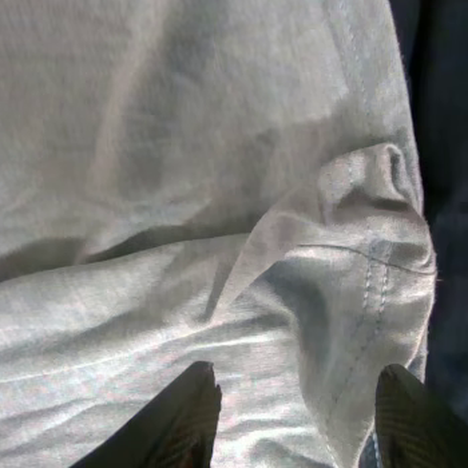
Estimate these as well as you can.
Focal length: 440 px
Projected onto the approach axis, the distance from the fingertips to the fabric at (146, 182) comes to 3 in.
Compared with the jaws, the fabric at (146, 182) is off to the left.
